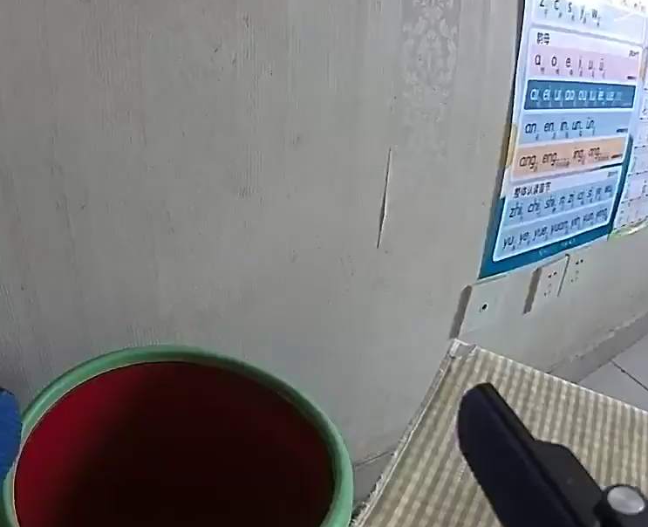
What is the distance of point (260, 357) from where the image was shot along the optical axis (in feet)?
1.984

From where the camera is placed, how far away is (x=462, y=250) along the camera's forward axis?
2.319 feet

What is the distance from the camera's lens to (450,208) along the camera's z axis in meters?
0.655

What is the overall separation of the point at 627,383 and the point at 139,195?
4.040 ft

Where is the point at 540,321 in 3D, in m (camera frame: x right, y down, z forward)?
(0.399, 0.107, 0.928)

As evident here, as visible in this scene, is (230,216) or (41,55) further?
(230,216)

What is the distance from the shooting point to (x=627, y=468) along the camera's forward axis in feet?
1.255

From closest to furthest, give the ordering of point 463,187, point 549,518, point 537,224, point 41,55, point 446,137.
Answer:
1. point 549,518
2. point 41,55
3. point 446,137
4. point 463,187
5. point 537,224

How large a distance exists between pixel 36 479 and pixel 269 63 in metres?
0.398

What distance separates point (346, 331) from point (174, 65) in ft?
1.258

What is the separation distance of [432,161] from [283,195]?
0.629 ft

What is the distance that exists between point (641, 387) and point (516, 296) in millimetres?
642

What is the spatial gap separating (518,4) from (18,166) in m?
0.573

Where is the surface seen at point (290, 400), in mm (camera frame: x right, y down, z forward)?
(-24, 105, 407)

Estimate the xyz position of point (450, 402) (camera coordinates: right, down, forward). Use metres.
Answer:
(0.112, 0.120, 0.449)

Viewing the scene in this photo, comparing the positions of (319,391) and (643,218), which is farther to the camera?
(643,218)

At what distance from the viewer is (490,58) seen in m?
0.583

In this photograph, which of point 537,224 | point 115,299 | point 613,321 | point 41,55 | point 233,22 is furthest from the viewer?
point 613,321

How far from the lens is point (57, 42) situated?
0.346 metres

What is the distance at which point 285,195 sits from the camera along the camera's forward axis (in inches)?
20.52

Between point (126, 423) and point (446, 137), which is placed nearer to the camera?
point (126, 423)

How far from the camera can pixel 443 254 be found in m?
0.691

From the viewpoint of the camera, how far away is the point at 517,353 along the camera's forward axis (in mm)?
934
